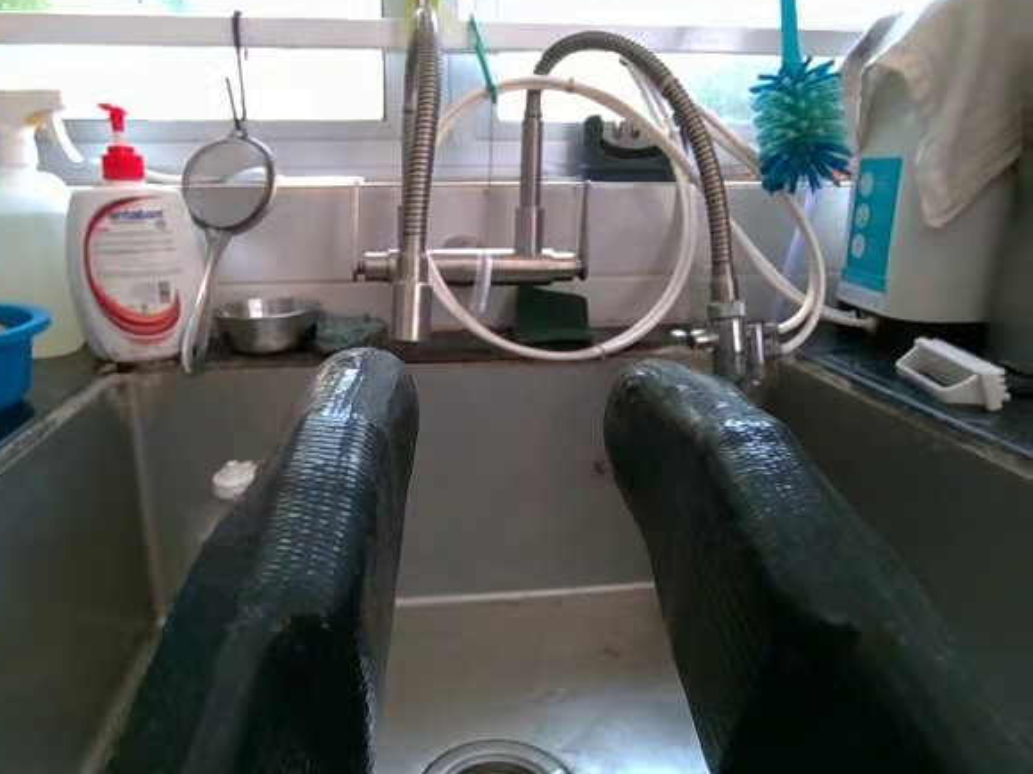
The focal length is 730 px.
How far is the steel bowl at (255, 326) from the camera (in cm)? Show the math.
Real size ≈ 7.2 cm
Edge pixels: (218, 326), (314, 326)
Size in the image = 314 − 218 = 96 px
Depth = focal length × real size ÷ size in the image = 730 × 7.2 ÷ 96 = 54.8 cm
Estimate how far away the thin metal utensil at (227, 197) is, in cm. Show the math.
Real size ≈ 6.9 cm
Edge pixels: (183, 183), (266, 210)
Size in the image = √((266 − 183)² + (210 − 183)²) = 87 px
Depth = focal length × real size ÷ size in the image = 730 × 6.9 ÷ 87 = 57.9 cm
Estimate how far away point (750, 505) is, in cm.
6.5
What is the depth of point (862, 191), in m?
0.579
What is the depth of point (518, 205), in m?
0.594
